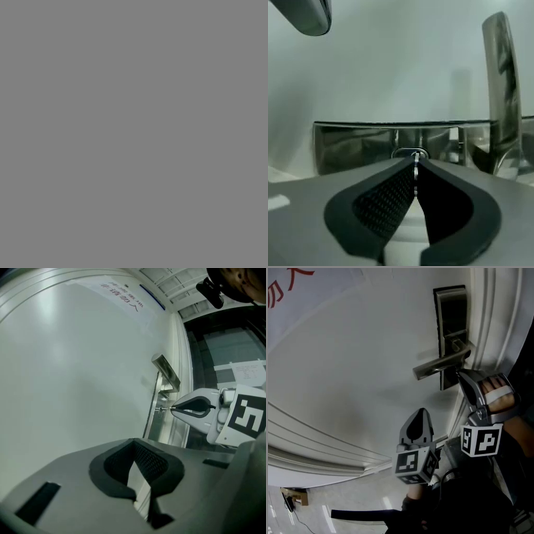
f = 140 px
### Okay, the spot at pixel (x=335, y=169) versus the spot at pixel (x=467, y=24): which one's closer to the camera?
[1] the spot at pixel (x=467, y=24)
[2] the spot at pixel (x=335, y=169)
1

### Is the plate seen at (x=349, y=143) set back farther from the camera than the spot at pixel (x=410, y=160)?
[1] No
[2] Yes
2

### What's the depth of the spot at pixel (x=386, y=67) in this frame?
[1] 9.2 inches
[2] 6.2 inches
2

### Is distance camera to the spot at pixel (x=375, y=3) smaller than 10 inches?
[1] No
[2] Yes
2

